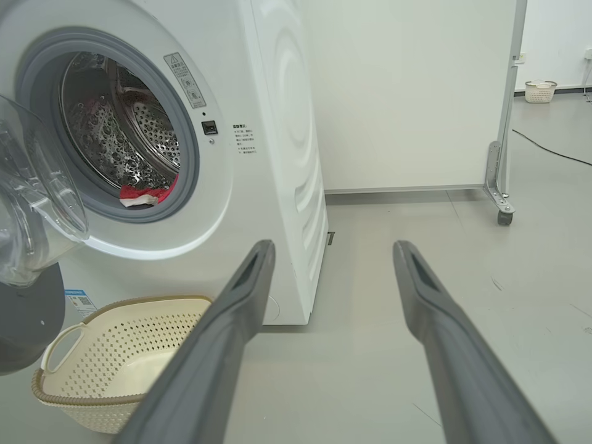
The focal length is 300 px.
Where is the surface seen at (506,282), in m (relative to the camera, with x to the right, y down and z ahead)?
(0.527, 0.149, 0.709)

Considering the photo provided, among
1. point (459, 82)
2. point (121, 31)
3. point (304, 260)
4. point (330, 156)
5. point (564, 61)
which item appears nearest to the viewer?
point (121, 31)

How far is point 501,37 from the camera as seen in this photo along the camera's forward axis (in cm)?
81.6

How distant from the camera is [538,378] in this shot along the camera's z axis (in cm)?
48.2

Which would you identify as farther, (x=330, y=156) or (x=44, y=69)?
(x=330, y=156)

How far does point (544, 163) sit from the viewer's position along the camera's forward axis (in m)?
1.303

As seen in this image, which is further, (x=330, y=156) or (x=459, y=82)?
(x=330, y=156)

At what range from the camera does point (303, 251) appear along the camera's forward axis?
25.53 inches

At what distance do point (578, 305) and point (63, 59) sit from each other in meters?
1.104

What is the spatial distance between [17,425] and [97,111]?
2.118 ft

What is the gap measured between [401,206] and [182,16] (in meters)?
0.932

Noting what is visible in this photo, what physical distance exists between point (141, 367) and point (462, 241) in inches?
35.80

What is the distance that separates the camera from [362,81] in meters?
0.941

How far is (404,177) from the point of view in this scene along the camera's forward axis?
1.066m

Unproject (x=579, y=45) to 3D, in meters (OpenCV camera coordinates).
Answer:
(2.175, -1.368, 2.179)

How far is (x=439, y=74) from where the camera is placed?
893 mm

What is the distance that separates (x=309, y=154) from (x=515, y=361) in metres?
0.637

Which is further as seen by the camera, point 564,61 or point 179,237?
point 564,61

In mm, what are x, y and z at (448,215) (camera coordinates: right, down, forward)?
(535, -25, 1033)

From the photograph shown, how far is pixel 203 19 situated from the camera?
0.412 m

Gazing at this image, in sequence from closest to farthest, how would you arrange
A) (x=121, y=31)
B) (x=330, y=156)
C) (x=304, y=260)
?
(x=121, y=31), (x=304, y=260), (x=330, y=156)

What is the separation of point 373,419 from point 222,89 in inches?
22.32

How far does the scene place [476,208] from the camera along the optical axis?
104.7 cm
